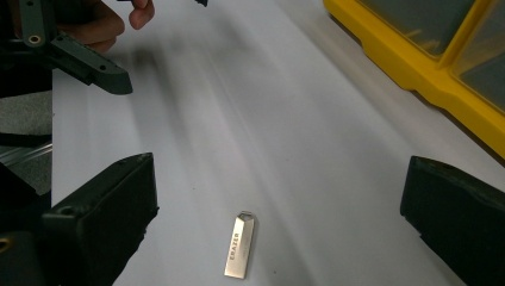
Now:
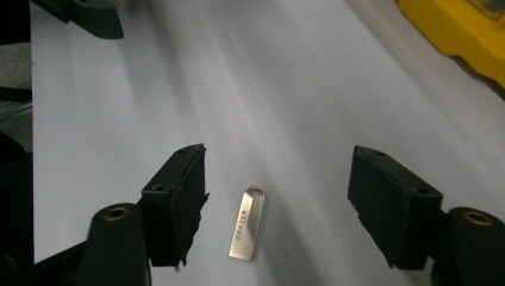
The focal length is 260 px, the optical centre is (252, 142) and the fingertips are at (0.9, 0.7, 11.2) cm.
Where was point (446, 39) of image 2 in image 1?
[402, 77]
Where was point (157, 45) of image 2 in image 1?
[160, 93]
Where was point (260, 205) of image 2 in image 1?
[251, 228]
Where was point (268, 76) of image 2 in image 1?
[255, 115]
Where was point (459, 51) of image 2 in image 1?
[414, 86]
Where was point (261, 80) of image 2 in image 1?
[249, 118]
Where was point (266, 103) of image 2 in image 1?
[254, 138]
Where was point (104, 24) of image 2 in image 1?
[118, 84]
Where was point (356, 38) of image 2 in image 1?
[329, 79]
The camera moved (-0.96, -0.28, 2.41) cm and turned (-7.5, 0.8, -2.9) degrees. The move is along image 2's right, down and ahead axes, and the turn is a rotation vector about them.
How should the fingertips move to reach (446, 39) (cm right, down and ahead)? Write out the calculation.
Same point in image 1: (402, 77)
Lens distortion: small
Corrected for the turn = (402, 77) rotated by (7.5, -0.8, 2.9) degrees = (407, 48)
Parallax in x = 407 - 446 = -39 px
Pixels from centre = 407 - 252 = 155 px
Depth = (focal length * move right - pixels from centre * move ahead) / parallax = (260 * (-0.96) - 155 * 2.41) / (-39) = (-249.6 - 373.55) / (-39) = -623.15 / (-39) = 16.0 cm
Right of the camera: about 12.1 cm
Down from the camera: about -6.4 cm
Offset = (right, down, depth) - fingertips = (12.1, -6.4, 16.0) - (0.9, 0.7, 11.2) = (11.2, -7.1, 4.8) cm
Between the fingers? no
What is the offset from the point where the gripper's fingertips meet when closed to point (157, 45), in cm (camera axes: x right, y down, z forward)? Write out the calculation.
Same point in image 1: (160, 93)
Lens distortion: small
Corrected for the turn = (160, 93) rotated by (7.5, -0.8, 2.9) degrees = (156, 51)
Parallax in y = 51 - 45 = 6 px, too small to triangulate
Depth by eye: about 20.7 cm
Right of the camera = (x - centre x) * depth / focal length = (157 - 252) * 20.7 / 260 = -7.6 cm
Down from the camera = (y - centre y) * depth / focal length = (45 - 142) * 20.7 / 260 = -7.7 cm
Offset = (right, down, depth) - fingertips = (-7.6, -7.7, 20.7) - (0.9, 0.7, 11.2) = (-8.5, -8.4, 9.5) cm
Between the fingers? no
